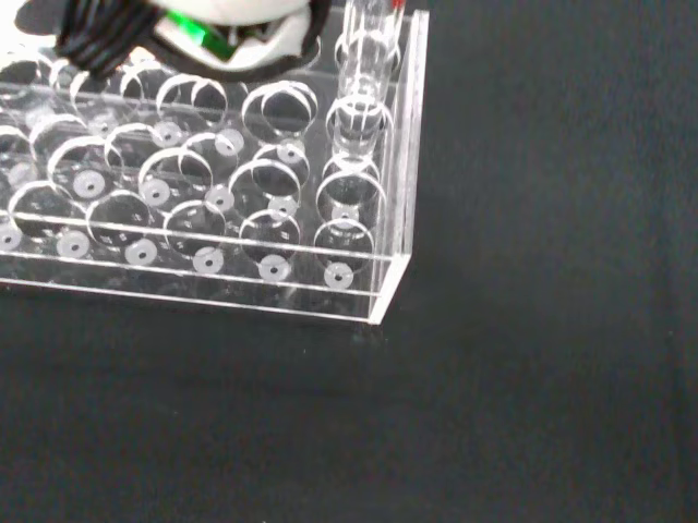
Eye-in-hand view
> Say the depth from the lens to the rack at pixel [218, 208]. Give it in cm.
About 25.1 cm.
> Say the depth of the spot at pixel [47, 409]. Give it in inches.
About 8.8 in.
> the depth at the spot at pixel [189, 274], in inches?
About 9.5 in.
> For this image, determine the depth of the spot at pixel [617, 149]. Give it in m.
About 0.277 m.
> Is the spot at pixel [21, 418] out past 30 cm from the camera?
No.
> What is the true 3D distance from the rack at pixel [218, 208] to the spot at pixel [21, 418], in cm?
About 9.8 cm.
